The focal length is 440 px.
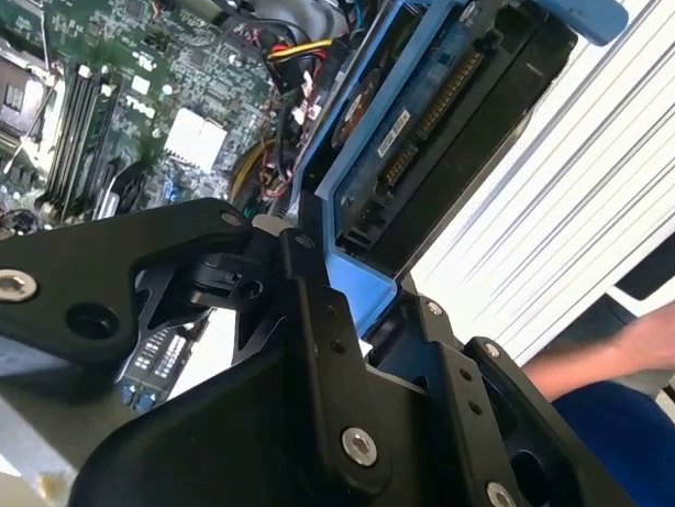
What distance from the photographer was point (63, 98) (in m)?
0.376

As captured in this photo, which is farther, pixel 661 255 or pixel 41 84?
pixel 661 255

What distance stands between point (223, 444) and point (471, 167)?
92 mm

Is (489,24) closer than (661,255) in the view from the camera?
Yes

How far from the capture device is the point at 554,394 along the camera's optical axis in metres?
0.705

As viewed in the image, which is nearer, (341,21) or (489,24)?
(489,24)

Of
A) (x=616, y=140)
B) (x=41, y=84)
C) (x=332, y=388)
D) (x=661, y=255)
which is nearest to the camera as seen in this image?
(x=332, y=388)

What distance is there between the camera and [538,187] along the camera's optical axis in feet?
1.388

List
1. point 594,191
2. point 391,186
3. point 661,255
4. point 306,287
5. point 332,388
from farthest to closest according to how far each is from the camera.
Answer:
point 661,255, point 594,191, point 391,186, point 306,287, point 332,388

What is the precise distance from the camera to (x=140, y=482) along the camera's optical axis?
0.053 m

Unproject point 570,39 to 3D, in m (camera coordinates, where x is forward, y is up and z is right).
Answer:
(0.105, 0.052, 0.056)

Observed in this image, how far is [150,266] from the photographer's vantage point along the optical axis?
85 mm

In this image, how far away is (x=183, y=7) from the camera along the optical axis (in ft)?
1.122

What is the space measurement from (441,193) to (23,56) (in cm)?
40.0

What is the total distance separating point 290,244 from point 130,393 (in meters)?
0.352

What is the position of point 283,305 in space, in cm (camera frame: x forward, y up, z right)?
(9.4, -1.1, -1.2)

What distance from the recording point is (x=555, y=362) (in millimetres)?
689

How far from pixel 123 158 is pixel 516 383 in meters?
0.403

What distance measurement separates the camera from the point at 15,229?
437 mm

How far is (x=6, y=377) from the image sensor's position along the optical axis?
60 mm

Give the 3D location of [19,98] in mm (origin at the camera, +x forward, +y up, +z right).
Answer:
(379, 138, -284)

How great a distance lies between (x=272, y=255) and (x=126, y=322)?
0.156ft

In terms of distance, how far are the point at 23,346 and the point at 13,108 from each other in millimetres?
435
